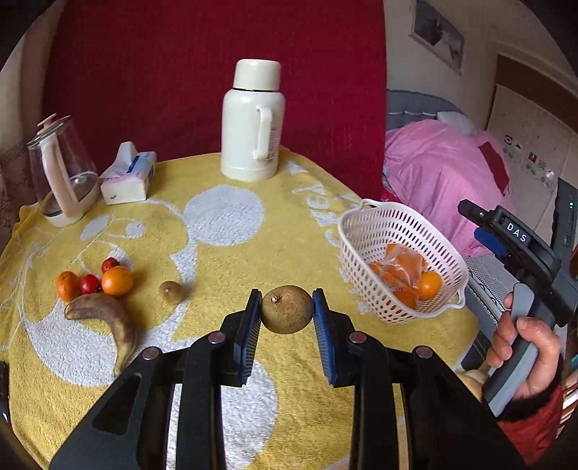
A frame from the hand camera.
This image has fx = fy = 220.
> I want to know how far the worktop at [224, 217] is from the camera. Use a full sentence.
From where the picture was taken, the worktop at [224, 217] is about 33.3 centimeters away.
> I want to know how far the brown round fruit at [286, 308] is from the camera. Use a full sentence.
From where the picture was taken, the brown round fruit at [286, 308] is about 10.7 centimeters away.
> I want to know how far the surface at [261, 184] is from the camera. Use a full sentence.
From where the picture was taken, the surface at [261, 184] is about 42.2 centimeters away.
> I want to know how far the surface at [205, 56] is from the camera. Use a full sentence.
From where the picture was taken, the surface at [205, 56] is about 61.7 centimeters away.
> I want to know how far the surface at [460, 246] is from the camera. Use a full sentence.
From where the picture was taken, the surface at [460, 246] is about 83.4 centimeters away.
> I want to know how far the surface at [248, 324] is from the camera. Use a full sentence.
From where the picture was taken, the surface at [248, 324] is about 8.9 centimeters away.
